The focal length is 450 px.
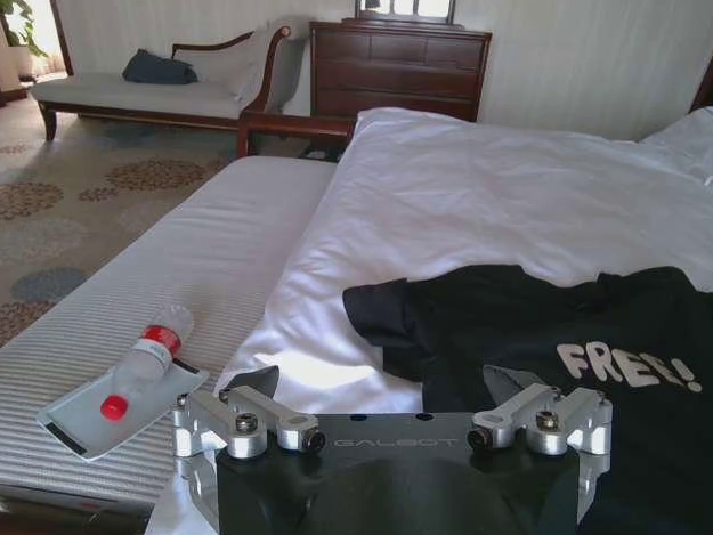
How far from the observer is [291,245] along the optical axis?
1.11 metres

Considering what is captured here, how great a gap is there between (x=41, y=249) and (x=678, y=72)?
13.036 ft

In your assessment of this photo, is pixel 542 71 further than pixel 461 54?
Yes

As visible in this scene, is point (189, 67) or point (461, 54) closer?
point (461, 54)

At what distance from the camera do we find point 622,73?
3164mm

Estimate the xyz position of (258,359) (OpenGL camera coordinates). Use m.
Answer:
(-0.113, -0.107, -0.521)

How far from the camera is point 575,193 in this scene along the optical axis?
1.03 m

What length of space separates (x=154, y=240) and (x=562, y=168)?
105.9 centimetres

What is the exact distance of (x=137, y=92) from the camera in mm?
3039

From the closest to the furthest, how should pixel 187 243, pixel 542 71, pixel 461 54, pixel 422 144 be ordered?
1. pixel 187 243
2. pixel 422 144
3. pixel 461 54
4. pixel 542 71

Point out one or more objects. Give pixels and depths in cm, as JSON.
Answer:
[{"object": "small white tray", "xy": [71, 420], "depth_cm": 62.0}]

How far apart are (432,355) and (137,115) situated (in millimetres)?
3236

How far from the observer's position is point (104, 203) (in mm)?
2337

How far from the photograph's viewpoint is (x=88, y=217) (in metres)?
2.19

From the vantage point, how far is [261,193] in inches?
54.64

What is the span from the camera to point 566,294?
2.175 feet

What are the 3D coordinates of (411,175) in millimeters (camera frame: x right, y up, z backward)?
(132, 221, -1082)

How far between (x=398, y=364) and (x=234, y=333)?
1.299ft
